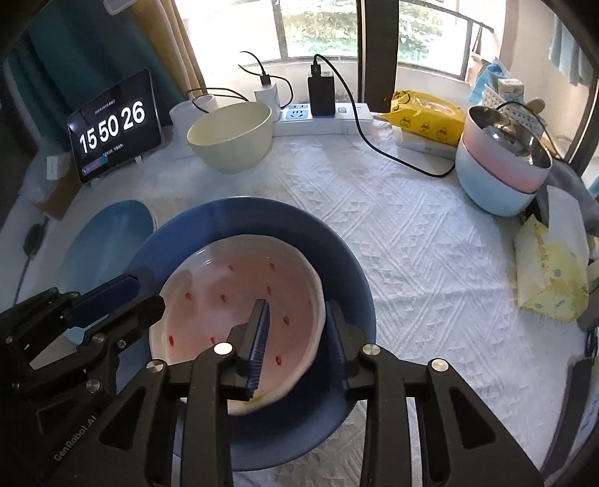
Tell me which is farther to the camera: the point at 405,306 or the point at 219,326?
the point at 405,306

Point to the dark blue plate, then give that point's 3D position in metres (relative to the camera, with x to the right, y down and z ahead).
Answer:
(262, 217), at (-0.023, -0.018, 0.152)

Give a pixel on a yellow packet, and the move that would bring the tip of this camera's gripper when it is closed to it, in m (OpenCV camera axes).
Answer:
[426,116], offset (0.174, -0.209, 0.109)

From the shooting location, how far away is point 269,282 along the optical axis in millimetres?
155

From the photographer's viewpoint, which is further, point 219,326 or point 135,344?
point 219,326

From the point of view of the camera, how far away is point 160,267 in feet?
0.482

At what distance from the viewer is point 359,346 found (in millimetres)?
81

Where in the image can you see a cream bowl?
[232, 135]

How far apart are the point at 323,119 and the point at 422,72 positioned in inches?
71.01

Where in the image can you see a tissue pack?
(553, 270)

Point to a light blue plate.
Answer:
(108,236)

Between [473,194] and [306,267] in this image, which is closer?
[306,267]

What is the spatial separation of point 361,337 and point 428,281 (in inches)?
5.29

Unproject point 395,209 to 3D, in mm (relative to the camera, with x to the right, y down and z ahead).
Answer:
(107, -38, 231)

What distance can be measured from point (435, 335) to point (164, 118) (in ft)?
1.872

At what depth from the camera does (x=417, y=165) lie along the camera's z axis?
26.5 centimetres

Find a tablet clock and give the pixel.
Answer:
(112,127)

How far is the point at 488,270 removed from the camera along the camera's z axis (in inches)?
6.88

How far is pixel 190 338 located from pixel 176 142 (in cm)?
36.0

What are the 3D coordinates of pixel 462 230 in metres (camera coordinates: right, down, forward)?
(0.182, -0.016, 0.205)

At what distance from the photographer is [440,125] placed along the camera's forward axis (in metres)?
0.238

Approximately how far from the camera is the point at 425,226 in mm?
215

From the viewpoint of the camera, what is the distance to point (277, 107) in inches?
11.97
